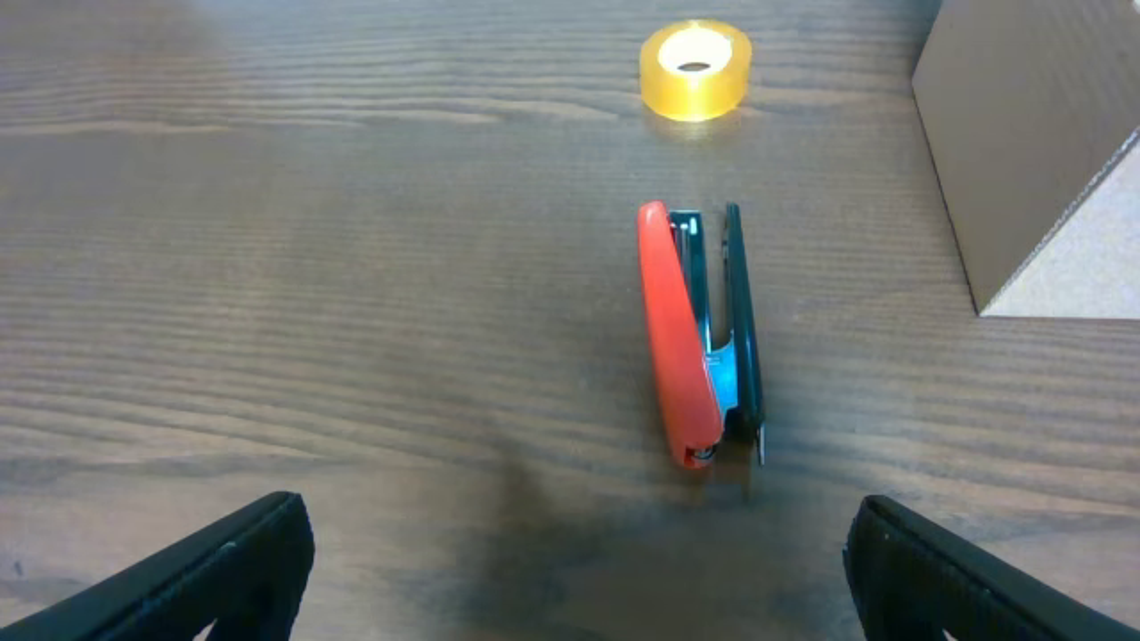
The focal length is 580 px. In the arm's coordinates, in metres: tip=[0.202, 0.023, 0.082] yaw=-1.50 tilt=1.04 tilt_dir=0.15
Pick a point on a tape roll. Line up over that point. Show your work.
Tape roll: pixel (699, 52)
Where the gripper would land: (606, 602)
Gap right in the picture: about 0.050 m
Gap up in the picture: about 0.237 m
Picture right, in the arm's axes = (cos(yaw), sin(yaw)) = (cos(-1.50), sin(-1.50)) = (0.071, -0.997)
Picture up, in the arm's axes = (-sin(yaw), cos(yaw)) = (0.997, 0.071)
Move = gap right * picture right + gap up * picture up = 0.050 * (0.071, -0.997) + 0.237 * (0.997, 0.071) = (0.240, -0.033) m
Target = tip + move = (0.202, 0.023) + (0.240, -0.033) = (0.442, -0.010) m
Length of the move = sqrt(0.240^2 + (-0.033)^2) = 0.242 m
Already lined up (within 0.02 m)? 0.242 >= 0.02, so no
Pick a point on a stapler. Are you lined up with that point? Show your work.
Stapler: pixel (706, 374)
Where the gripper would land: (606, 602)
Gap right in the picture: about 0.033 m
Gap up in the picture: about 0.062 m
Picture right, in the arm's axes = (cos(yaw), sin(yaw)) = (cos(-1.50), sin(-1.50)) = (0.071, -0.997)
Picture up, in the arm's axes = (-sin(yaw), cos(yaw)) = (0.997, 0.071)
Move = gap right * picture right + gap up * picture up = 0.033 * (0.071, -0.997) + 0.062 * (0.997, 0.071) = (0.064, -0.028) m
Target = tip + move = (0.202, 0.023) + (0.064, -0.028) = (0.266, -0.005) m
Length of the move = sqrt(0.064^2 + (-0.028)^2) = 0.070 m
Lined up (within 0.02 m)? 0.070 >= 0.02, so no
